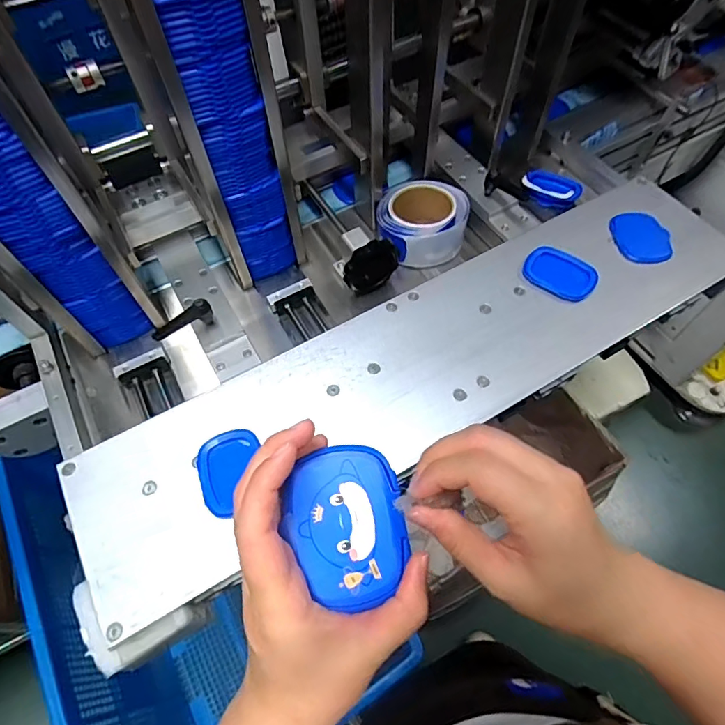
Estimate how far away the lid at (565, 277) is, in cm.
56.0
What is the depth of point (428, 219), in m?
0.607
